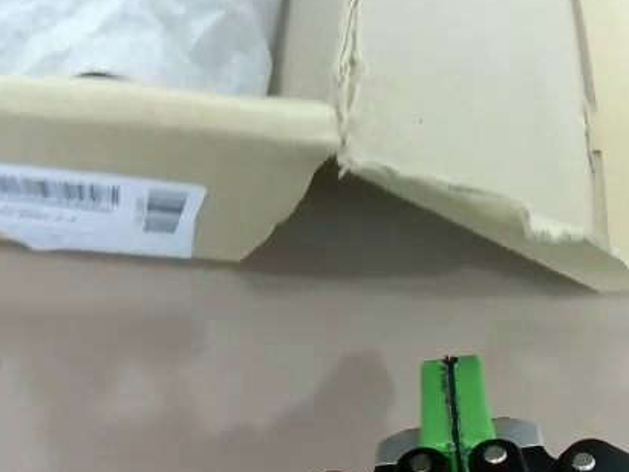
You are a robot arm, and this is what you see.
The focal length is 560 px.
Input: Can you see whether point 170,16 or point 11,460 is farther from the camera?
Output: Point 11,460.
Input: Can you see whether point 290,386 or point 11,23 is farther from the camera?
Output: Point 290,386.
Input: Can you see whether point 447,393 or point 94,16 is farther from the camera?
Output: Point 447,393.
Input: Tell me the distance between the camera and point 153,25. Report lengths in metres. Roughly is fine.
Output: 0.10m.
Input: Find the real distance, not the image one, between point 290,386 and point 11,23. Report lengths in metres. Roughly is fine.
Output: 0.15m.
Input: Distance of point 11,460 relative to point 447,393? Report lengths in metres. Roughly is fine.
Output: 0.14m.
